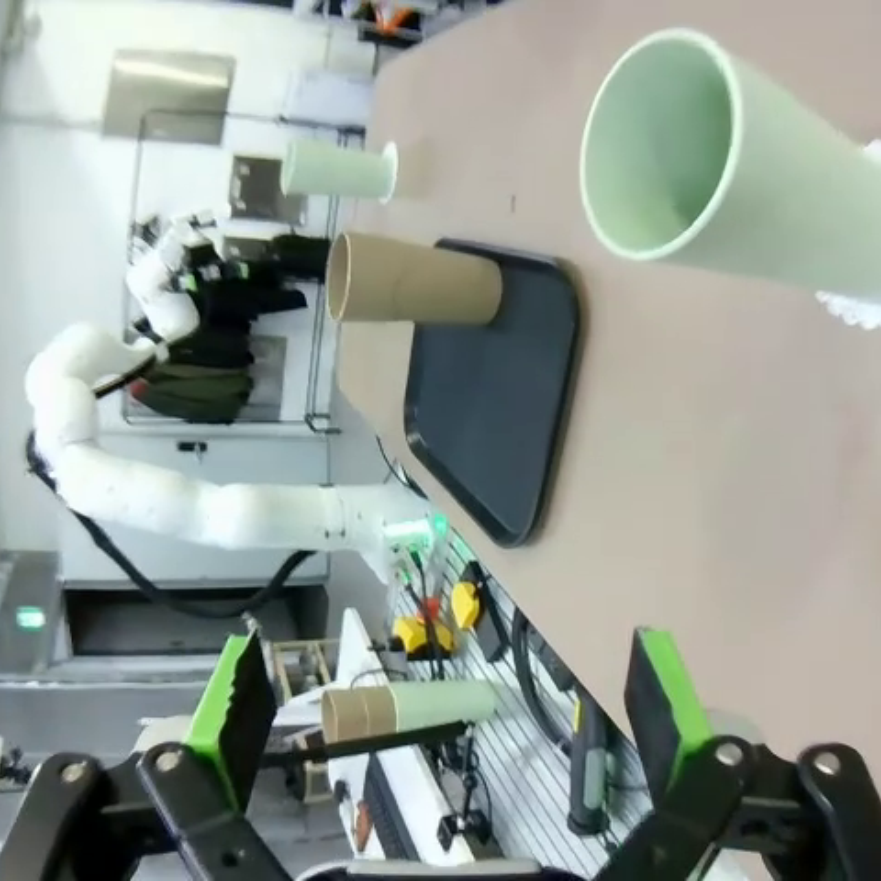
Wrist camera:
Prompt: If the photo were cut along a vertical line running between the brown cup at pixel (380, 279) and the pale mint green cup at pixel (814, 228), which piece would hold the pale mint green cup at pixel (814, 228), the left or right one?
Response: right

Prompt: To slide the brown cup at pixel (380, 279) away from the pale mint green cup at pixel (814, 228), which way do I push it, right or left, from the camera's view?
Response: left

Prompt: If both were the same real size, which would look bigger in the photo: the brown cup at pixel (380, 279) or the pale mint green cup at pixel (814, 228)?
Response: the pale mint green cup

